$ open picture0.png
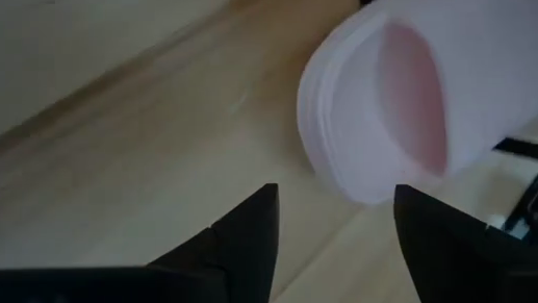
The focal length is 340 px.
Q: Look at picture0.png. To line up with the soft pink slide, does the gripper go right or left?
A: right
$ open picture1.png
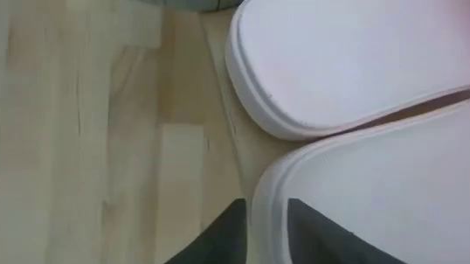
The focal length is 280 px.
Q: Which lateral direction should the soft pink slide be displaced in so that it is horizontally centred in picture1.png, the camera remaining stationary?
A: left
